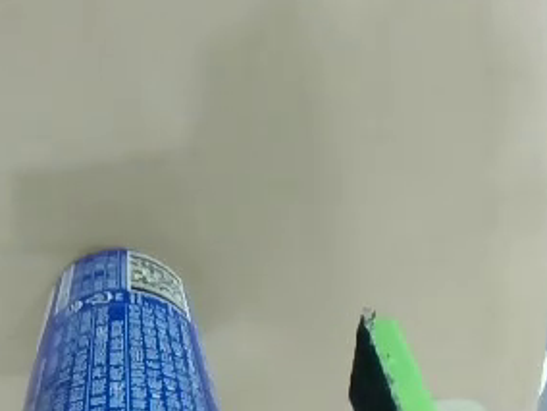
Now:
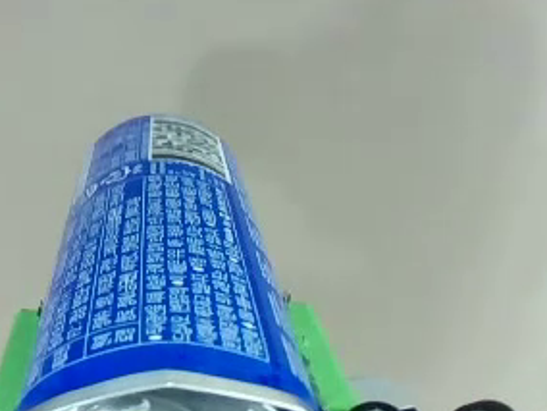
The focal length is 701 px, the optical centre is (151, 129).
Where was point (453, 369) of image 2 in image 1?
out of view
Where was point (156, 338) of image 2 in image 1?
on the gripper
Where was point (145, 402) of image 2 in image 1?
moved
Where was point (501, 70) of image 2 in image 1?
[247, 304]
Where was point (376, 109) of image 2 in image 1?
hidden
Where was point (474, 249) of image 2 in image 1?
out of view
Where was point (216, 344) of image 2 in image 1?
on the gripper
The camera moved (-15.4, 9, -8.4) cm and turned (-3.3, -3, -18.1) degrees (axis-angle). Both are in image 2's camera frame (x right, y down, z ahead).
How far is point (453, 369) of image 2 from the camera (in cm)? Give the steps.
Match in image 1: out of view, so can't triangulate
Estimated depth ≈ 36.9 cm
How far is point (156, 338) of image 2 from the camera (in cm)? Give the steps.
Match in image 1: it moves with the camera, so can't triangulate
Estimated depth ≈ 9.3 cm
